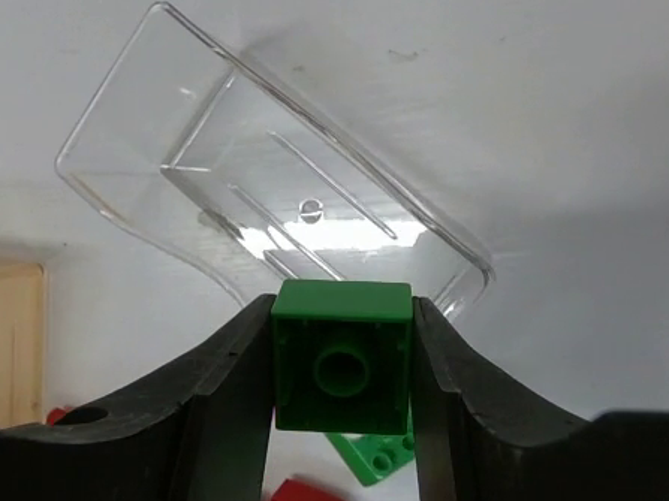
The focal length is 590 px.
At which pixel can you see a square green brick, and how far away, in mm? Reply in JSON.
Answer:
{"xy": [340, 349], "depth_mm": 127}

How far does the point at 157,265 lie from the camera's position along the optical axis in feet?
0.983

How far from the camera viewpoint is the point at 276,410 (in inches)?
5.38

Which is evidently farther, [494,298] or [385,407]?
[494,298]

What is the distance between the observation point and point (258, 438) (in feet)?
0.396

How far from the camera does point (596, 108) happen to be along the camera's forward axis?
9.16 inches

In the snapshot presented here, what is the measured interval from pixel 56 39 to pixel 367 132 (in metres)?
0.172

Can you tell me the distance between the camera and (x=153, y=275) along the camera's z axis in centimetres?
30.1

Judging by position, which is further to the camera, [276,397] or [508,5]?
[508,5]

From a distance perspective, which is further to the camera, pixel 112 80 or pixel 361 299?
pixel 112 80

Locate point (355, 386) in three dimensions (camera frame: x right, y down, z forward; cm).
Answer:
(0.5, 3.0, 13.0)

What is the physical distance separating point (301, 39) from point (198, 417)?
220mm

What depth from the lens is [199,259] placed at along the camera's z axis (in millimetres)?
292

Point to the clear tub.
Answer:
(267, 162)

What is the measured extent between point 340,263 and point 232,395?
174mm

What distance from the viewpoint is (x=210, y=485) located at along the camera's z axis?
87 mm

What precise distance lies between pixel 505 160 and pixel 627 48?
6.5 centimetres

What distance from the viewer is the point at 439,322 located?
12.1 centimetres

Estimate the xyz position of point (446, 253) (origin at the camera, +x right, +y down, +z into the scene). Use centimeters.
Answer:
(4.9, 0.1, 25.7)
